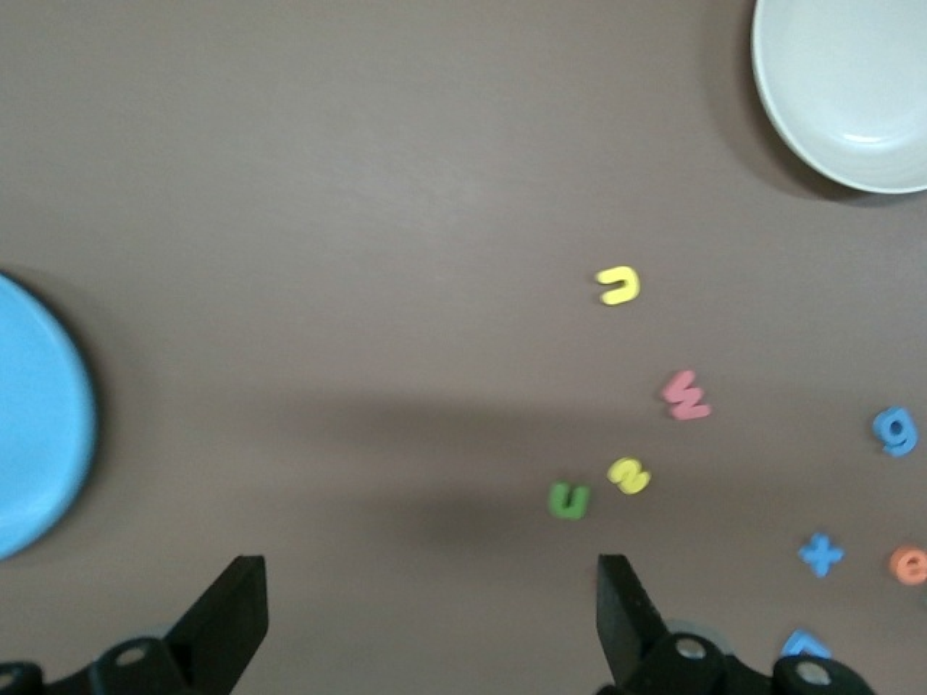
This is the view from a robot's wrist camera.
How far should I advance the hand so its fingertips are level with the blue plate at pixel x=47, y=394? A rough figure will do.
19 centimeters
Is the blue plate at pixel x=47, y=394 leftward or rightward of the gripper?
left
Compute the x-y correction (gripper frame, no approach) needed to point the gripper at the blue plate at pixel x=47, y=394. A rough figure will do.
left: 25 centimeters, up: 2 centimeters
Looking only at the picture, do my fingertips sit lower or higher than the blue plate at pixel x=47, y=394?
lower
